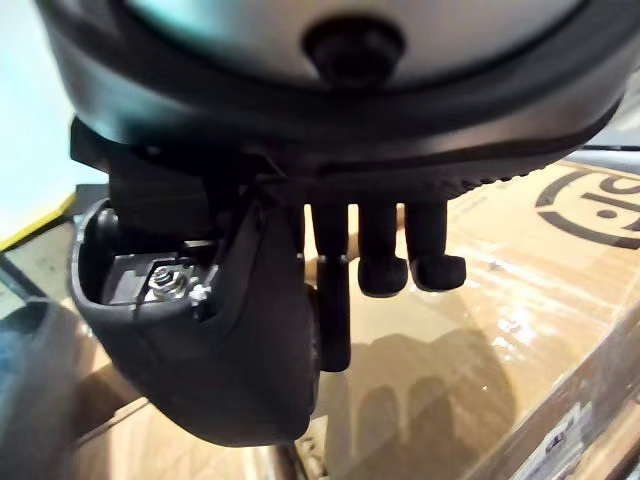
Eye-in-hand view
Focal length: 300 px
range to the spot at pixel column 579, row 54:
4.7 cm.
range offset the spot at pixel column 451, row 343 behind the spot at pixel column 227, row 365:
8.0 cm.
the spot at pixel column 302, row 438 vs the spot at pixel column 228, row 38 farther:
The spot at pixel column 302, row 438.
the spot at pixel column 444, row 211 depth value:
11.2 cm.
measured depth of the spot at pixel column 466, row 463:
10.5 cm.
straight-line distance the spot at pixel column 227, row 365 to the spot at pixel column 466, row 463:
9.8 cm.
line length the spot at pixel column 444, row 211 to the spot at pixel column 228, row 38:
9.2 cm.
